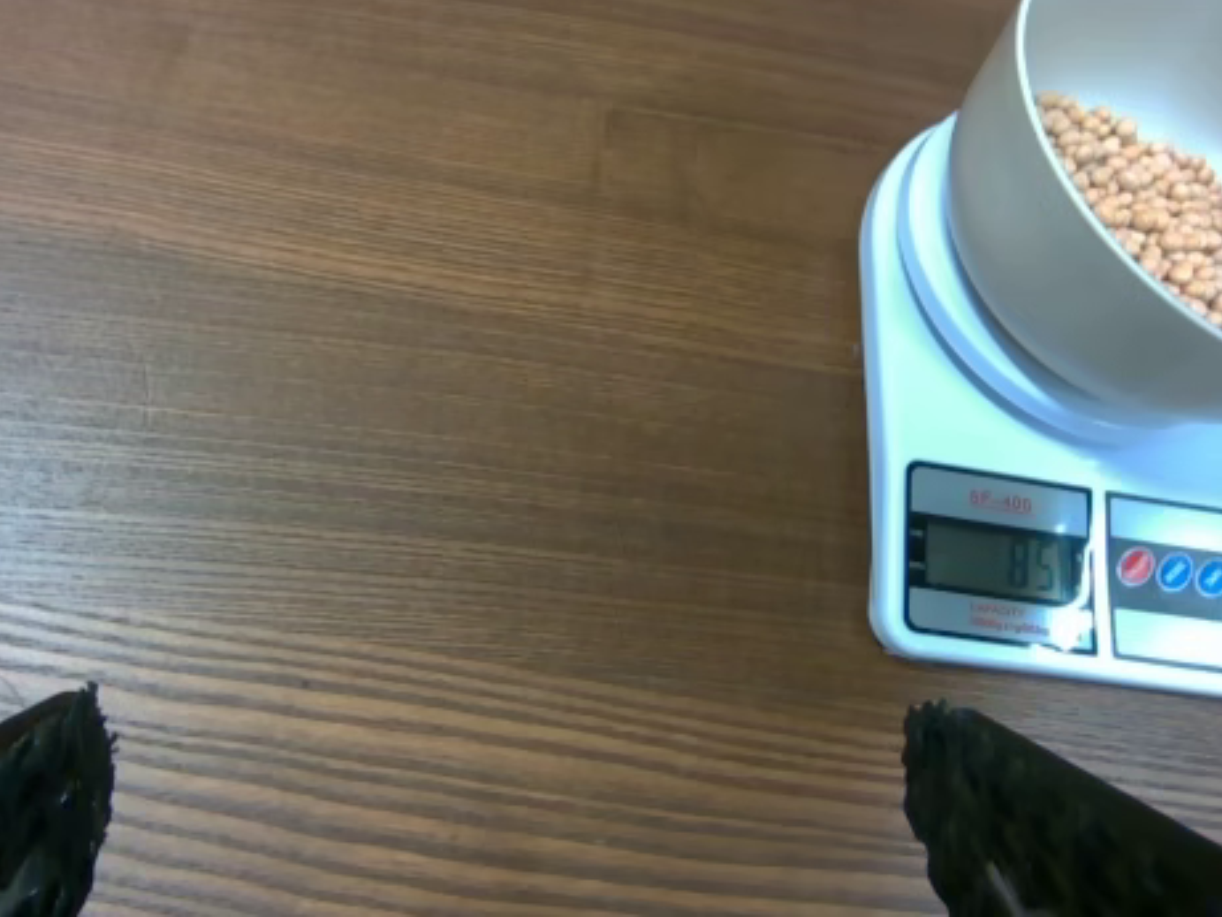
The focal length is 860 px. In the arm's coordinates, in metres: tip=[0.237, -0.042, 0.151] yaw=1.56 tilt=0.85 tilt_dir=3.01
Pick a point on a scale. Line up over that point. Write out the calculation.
Scale: pixel (1085, 523)
Going straight down, the gripper lands at: (447, 770)
Gap right in the picture ≈ 0.207 m
Gap up in the picture ≈ 0.078 m
Picture right, in the arm's axes = (cos(yaw), sin(yaw)) = (cos(1.56), sin(1.56)) = (0.011, 1.000)
Picture up, in the arm's axes = (-sin(yaw), cos(yaw)) = (-1.000, 0.011)
Move = gap right × picture right + gap up × picture up = 0.207 × (0.011, 1.000) + 0.078 × (-1.000, 0.011) = (-0.076, 0.208) m
Target = tip + move = (0.237, -0.042) + (-0.076, 0.208) = (0.161, 0.166) m
Distance to move = √((-0.076)² + 0.208²) = 0.221 m
Lined up before the move (within 0.02 m)? 0.221 ≥ 0.02, so no
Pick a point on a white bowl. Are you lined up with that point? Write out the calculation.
White bowl: pixel (1220, 51)
Going straight down, the gripper lands at: (447, 770)
Gap right in the picture ≈ 0.255 m
Gap up in the picture ≈ 0.236 m
Picture right, in the arm's axes = (cos(yaw), sin(yaw)) = (cos(1.56), sin(1.56)) = (0.011, 1.000)
Picture up, in the arm's axes = (-sin(yaw), cos(yaw)) = (-1.000, 0.011)
Move = gap right × picture right + gap up × picture up = 0.255 × (0.011, 1.000) + 0.236 × (-1.000, 0.011) = (-0.233, 0.258) m
Target = tip + move = (0.237, -0.042) + (-0.233, 0.258) = (0.004, 0.216) m
Distance to move = √((-0.233)² + 0.258²) = 0.348 m
Lined up (within 0.02 m)? 0.348 ≥ 0.02, so no
